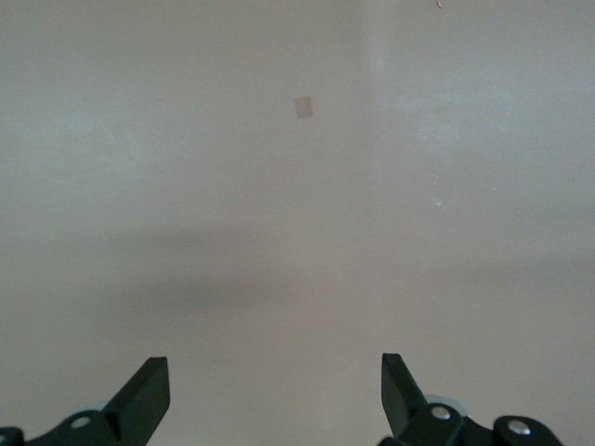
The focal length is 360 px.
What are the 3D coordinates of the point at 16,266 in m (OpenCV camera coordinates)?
(-0.461, 0.064, 0.580)

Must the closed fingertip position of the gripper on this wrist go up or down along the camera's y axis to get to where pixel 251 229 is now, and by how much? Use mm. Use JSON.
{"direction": "up", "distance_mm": 58}

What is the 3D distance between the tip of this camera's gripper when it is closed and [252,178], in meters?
0.40

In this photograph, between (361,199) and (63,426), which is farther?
(361,199)

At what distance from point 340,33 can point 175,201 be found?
34.2 cm

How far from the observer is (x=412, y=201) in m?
0.54

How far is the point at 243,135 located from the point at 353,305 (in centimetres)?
31.1

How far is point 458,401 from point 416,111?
18.43 inches

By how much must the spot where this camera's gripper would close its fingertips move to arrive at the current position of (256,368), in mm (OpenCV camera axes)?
(-63, 171, 429)

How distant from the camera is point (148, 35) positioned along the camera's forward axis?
51.2cm

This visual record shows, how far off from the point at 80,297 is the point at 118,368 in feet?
0.44

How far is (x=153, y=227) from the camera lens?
22.06 inches

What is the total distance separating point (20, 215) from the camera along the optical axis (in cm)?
56.5

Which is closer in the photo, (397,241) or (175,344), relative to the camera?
(397,241)

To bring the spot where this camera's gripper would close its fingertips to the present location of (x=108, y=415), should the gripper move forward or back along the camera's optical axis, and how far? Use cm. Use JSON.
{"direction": "back", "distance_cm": 5.1}

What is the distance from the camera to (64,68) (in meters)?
0.53

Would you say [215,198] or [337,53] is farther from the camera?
[215,198]

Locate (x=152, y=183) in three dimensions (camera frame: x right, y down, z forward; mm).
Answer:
(-227, -67, 549)

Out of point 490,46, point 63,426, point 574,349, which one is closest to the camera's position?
point 63,426

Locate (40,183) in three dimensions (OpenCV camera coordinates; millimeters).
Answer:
(-404, -68, 555)

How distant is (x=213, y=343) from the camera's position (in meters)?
0.59

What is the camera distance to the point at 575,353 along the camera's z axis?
564 mm

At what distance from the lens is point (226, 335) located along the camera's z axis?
586 mm

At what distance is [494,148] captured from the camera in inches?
20.37

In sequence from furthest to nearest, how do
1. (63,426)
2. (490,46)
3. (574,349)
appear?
(574,349)
(490,46)
(63,426)

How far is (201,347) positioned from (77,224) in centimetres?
27.9

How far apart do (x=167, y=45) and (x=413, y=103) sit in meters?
0.36
